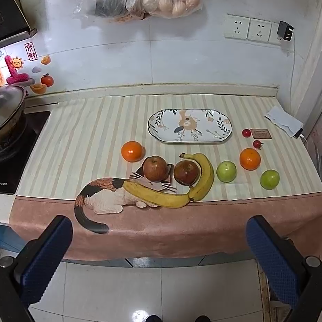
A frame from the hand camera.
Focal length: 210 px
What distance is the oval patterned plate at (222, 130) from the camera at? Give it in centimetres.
Roughly 67.5 centimetres from the viewpoint.
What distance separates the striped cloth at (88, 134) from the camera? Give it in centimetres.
It's 69.6 centimetres away.
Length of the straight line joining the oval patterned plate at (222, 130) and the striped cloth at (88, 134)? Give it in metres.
0.453 metres or so.
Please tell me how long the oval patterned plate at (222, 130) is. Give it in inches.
Probably 10.9 inches.
